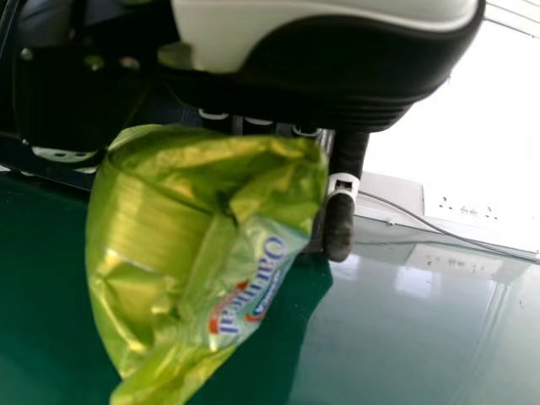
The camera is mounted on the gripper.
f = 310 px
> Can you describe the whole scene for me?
A crinkled yellow-green packet with Oatmeal lettering is in front of a black and white mechanical device. Behind it is a glossy green surface, with a thin cable and white sockets off to the right. The view is slightly blurry, and the upper right is very bright.
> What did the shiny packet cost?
Can't tell from the photo.
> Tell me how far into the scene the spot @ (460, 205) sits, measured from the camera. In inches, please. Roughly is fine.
24 inches
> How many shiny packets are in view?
Just one.
